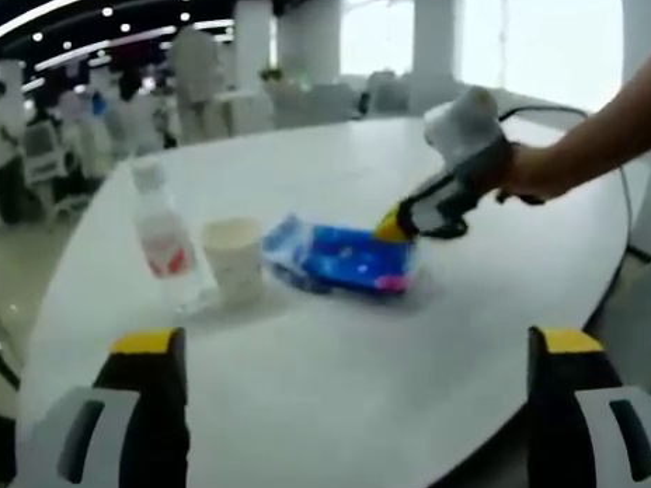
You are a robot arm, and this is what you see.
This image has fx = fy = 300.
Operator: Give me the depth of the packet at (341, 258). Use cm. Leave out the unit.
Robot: 36.2
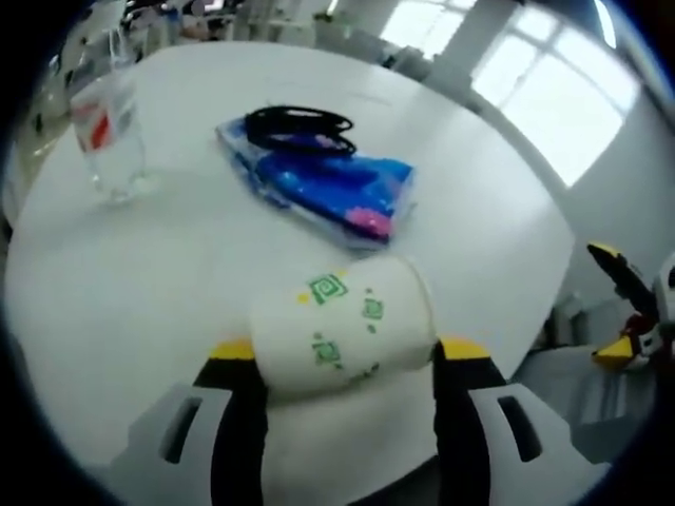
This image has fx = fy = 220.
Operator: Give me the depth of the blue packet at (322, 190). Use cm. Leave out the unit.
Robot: 18.0
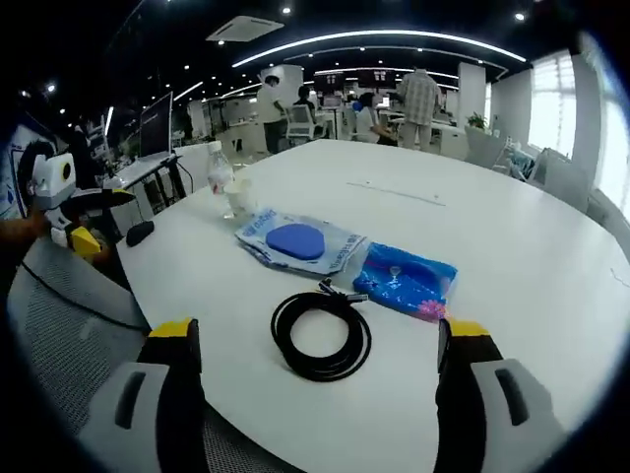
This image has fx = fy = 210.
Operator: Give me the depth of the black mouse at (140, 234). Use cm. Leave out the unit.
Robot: 39.5
